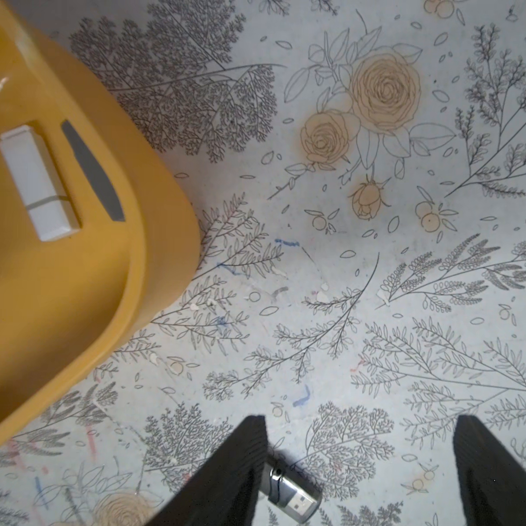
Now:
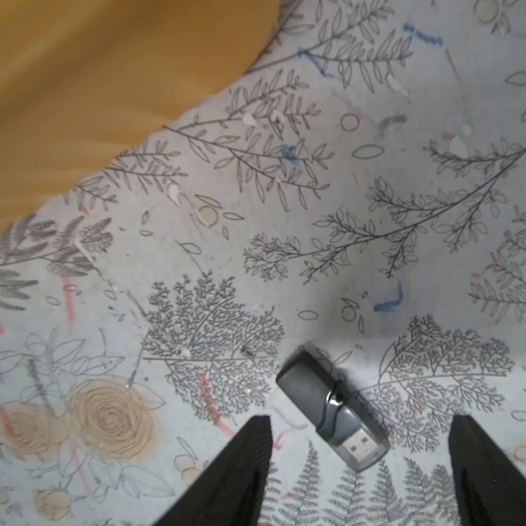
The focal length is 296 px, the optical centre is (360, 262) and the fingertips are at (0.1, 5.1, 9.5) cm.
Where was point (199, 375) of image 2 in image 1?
[185, 475]
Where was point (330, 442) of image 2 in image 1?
[278, 505]
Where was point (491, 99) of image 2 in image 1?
[335, 267]
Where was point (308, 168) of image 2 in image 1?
[234, 327]
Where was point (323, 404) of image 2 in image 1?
[268, 479]
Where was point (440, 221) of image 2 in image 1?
[322, 342]
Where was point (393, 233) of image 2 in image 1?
[294, 355]
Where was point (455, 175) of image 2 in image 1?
[325, 313]
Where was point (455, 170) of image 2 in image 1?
[323, 311]
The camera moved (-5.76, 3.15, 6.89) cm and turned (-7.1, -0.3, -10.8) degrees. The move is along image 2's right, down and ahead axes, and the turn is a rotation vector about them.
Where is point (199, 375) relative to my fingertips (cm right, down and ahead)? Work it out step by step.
Match in image 1: (185, 475)
Lens distortion: small, but non-square pixels can throw off triangulation
Depth by eye: about 12.6 cm
Right of the camera: about -6.9 cm
Down from the camera: about 4.5 cm
Offset = (right, down, depth) - fingertips = (-6.9, 4.5, 12.6) - (0.1, 5.1, 9.5) = (-7.0, -0.6, 3.1) cm
Would closing now pinch that exact spot? no
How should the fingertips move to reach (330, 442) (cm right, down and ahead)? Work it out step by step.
Match in image 1: (278, 505)
Lens distortion: small
Corrected for the turn = (278, 505) rotated by (7.1, 0.3, 10.8) degrees = (249, 432)
Shift in x = 249 - 330 = -81 px
Pixels from centre = 249 - 360 = -111 px
Depth = (focal length * move right - pixels from centre * move ahead) / shift = (296 * (-5.76) - (-111) * 6.89) / (-81) = (-1704.96 - (-764.79)) / (-81) = -940.17 / (-81) = 11.6 cm
Right of the camera: about -1.2 cm
Down from the camera: about 6.6 cm
Offset = (right, down, depth) - fingertips = (-1.2, 6.6, 11.6) - (0.1, 5.1, 9.5) = (-1.3, 1.5, 2.1) cm
Would closing now pinch that exact spot? no
